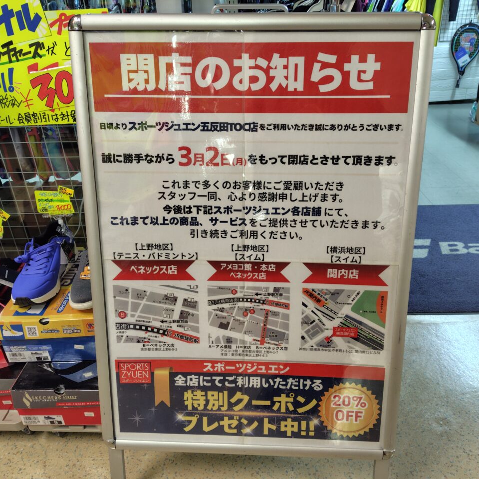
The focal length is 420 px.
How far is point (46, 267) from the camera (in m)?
1.040
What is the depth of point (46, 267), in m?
1.040
